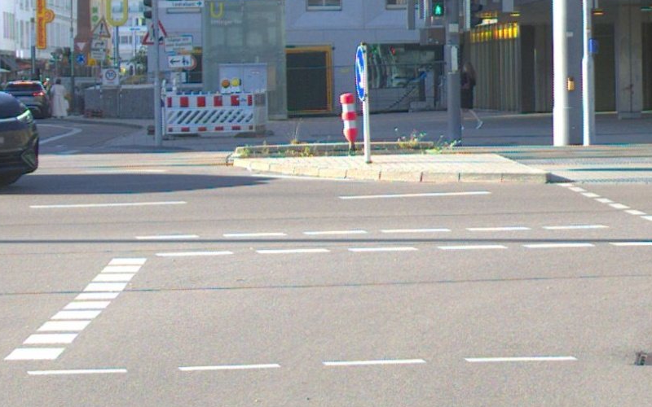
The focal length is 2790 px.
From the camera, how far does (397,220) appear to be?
24018mm

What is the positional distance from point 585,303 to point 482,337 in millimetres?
2037

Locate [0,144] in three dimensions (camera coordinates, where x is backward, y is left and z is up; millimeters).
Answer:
(-29096, 3371, 613)

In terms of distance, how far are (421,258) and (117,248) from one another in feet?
8.34

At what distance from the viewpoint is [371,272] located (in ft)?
62.5

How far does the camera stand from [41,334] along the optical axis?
15054 mm

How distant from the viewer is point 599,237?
22.0 metres

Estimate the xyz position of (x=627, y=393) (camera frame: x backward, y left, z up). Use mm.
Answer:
(-12309, -1326, -835)

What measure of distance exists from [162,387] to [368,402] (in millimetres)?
1126

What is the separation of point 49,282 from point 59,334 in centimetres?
357

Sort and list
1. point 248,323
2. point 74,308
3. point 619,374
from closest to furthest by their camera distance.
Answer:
point 619,374, point 248,323, point 74,308

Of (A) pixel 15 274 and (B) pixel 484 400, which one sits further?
(A) pixel 15 274

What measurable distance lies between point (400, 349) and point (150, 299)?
11.4ft

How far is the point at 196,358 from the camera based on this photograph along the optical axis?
13710 millimetres

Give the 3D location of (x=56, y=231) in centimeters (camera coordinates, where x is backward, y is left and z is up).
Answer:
(-2318, 222, -23)

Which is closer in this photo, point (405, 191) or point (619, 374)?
point (619, 374)

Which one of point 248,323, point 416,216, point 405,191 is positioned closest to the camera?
point 248,323

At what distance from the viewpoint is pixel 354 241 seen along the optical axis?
22.0 metres

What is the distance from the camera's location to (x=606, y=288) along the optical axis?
58.1 ft

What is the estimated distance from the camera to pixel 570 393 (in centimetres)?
1230

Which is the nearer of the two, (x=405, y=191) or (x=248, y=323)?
(x=248, y=323)

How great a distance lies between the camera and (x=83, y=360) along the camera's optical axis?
45.2ft

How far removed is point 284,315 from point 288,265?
143 inches
